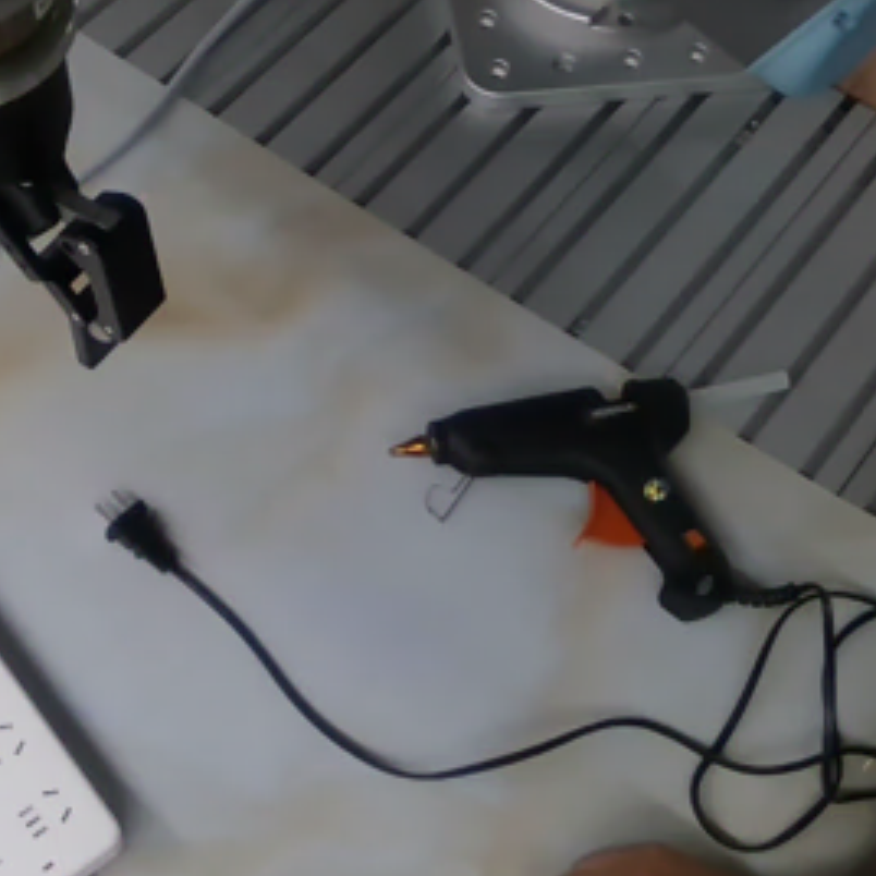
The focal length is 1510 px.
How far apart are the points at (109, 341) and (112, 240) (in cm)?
7.5
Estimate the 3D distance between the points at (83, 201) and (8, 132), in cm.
4.3
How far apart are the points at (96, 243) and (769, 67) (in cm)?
52.0
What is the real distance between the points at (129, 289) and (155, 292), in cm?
1.0
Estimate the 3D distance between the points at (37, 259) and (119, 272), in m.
0.037
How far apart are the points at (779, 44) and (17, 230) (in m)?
0.516
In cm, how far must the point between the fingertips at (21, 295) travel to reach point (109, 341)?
5.9
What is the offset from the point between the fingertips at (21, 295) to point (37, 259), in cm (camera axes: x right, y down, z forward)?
2.0, -0.7, -7.6
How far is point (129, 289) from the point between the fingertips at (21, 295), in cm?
8.4
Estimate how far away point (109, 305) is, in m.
0.568
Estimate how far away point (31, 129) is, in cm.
52.4
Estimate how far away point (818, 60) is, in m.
0.869
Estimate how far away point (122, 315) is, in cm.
57.4
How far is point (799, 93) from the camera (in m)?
0.906
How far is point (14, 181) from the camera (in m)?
0.547
